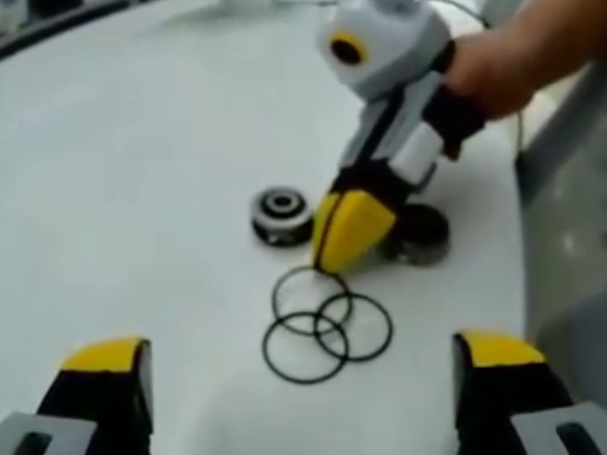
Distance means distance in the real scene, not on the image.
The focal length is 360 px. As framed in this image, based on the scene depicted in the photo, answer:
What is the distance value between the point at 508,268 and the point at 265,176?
19.8cm

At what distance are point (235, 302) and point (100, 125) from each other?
0.291 meters

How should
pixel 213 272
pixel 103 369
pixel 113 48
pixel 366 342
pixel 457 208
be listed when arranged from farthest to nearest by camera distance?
pixel 113 48, pixel 457 208, pixel 213 272, pixel 366 342, pixel 103 369

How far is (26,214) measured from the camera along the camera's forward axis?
0.795 ft

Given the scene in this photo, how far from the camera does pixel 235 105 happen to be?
15.08 inches

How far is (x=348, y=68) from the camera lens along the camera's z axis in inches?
8.86

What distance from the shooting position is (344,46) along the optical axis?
8.23 inches

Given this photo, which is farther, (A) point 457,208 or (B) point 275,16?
(B) point 275,16

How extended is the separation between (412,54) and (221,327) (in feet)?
0.635

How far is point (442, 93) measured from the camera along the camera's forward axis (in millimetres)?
189

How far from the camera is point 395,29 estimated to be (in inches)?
7.35

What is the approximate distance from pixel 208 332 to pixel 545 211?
11.47 inches

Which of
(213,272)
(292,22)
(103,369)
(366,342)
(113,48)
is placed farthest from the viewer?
(292,22)

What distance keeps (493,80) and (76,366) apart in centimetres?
26.6

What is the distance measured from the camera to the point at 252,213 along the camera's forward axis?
0.228 m

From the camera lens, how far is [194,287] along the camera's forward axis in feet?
0.678

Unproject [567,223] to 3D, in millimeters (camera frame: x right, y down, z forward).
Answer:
(215, 5, 236)

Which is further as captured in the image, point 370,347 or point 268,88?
point 268,88

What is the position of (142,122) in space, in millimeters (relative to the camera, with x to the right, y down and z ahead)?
(-179, -112, 355)

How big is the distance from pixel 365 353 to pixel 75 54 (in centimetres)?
81.1

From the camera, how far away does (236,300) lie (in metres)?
0.202

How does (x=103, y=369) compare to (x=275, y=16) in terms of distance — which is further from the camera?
(x=275, y=16)

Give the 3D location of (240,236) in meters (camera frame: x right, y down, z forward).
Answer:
(-0.042, 0.007, 0.239)
